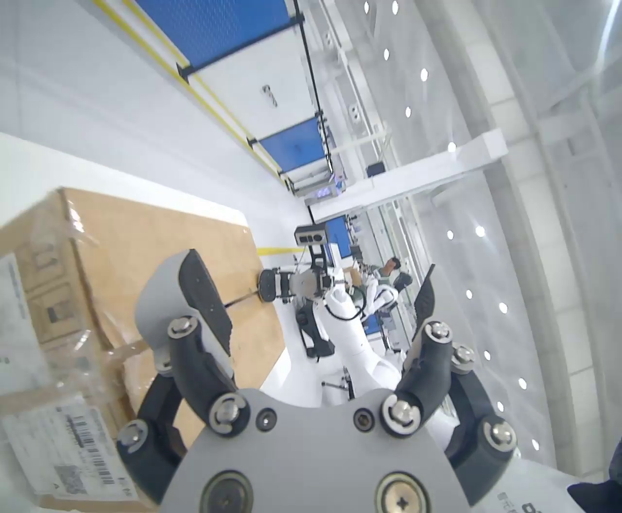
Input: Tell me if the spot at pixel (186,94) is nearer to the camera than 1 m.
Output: no
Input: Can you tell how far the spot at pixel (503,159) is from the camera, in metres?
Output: 4.14 m
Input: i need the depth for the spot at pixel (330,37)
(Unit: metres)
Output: 4.84 m
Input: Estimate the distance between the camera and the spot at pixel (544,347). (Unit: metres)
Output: 4.36 m
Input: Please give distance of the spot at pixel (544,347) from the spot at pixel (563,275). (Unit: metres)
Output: 1.57 m
